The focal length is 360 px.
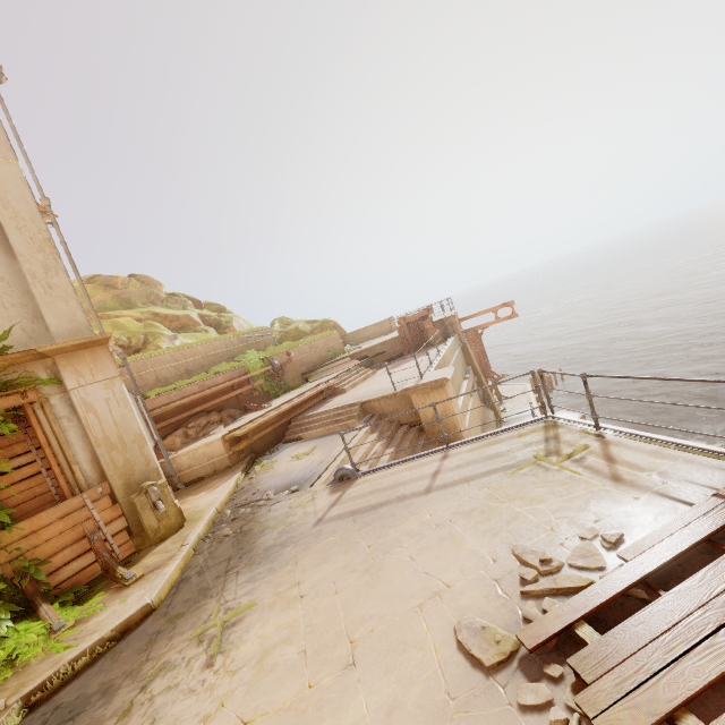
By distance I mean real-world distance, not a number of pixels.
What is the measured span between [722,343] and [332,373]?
30539 millimetres

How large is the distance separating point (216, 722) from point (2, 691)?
3610 millimetres

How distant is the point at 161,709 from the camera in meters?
3.74

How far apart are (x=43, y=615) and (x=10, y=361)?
14.4ft

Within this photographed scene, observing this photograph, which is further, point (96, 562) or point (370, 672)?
point (96, 562)

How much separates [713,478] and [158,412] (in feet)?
46.7

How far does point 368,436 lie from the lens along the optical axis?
11.2 meters

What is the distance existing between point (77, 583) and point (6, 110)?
477 inches

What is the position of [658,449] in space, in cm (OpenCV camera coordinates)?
(409, 120, 500)

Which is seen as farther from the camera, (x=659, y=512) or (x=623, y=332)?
(x=623, y=332)

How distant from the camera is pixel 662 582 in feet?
10.4

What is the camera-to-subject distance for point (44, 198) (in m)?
9.95

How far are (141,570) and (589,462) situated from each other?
25.7ft

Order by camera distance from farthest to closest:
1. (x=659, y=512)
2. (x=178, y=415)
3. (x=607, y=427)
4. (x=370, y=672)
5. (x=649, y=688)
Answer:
(x=178, y=415) → (x=607, y=427) → (x=659, y=512) → (x=370, y=672) → (x=649, y=688)

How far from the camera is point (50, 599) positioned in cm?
625

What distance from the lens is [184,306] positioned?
27.8 m

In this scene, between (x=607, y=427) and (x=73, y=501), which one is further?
(x=73, y=501)

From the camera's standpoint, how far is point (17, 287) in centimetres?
717

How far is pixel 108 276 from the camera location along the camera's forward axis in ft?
82.7

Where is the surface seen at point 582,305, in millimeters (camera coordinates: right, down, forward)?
(41673, -10820, 68562)

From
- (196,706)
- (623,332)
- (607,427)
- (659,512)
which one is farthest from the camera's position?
(623,332)

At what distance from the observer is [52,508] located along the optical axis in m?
6.68

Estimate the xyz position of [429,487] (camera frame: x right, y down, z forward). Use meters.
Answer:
(1.16, 2.15, 6.21)
